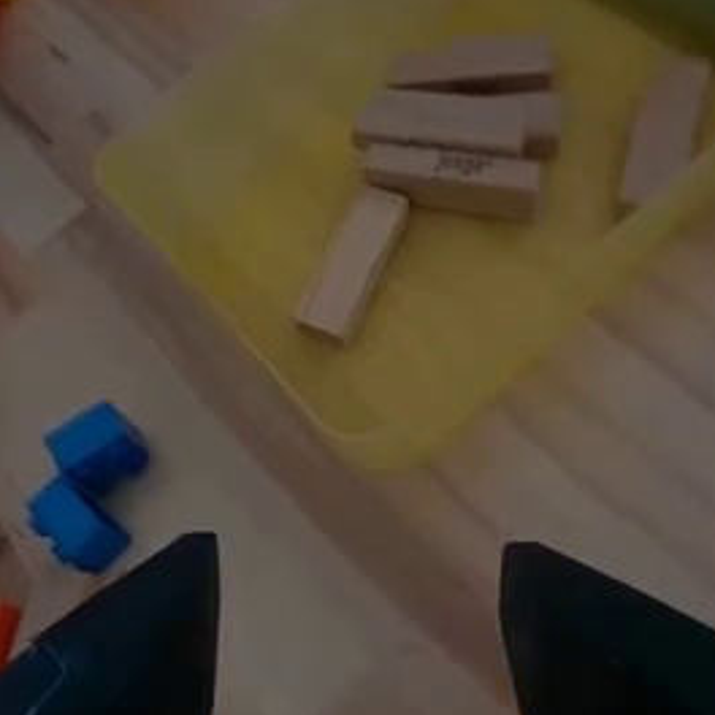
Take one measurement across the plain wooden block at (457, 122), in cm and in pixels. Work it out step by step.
True size ≈ 7.5 cm
Edge pixels: (356, 117), (526, 126)
Size in the image = √((526 - 356)² + (126 - 117)²) = 170 px
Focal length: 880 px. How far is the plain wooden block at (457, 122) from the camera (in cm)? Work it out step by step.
Depth = focal length · true size / size in the image = 880 · 7.5 / 170 = 38.8 cm
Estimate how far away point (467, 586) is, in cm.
34.2
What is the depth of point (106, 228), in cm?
44.5
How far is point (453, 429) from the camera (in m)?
0.363
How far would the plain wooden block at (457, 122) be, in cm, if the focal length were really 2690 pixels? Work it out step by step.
Depth = focal length · true size / size in the image = 2690 · 7.5 / 170 = 118.7 cm
